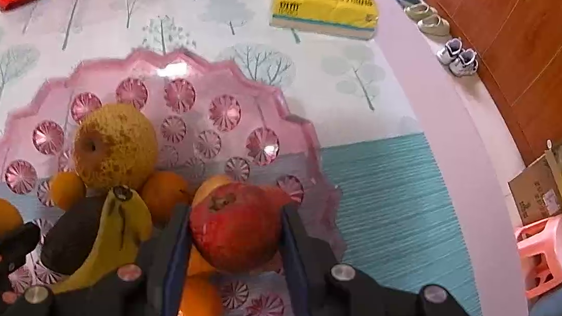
object width the red apple seen at 234,226 - 3.1 centimetres
dist the yellow pack seen at 311,0 to the banana seen at 125,223 - 31.7 centimetres
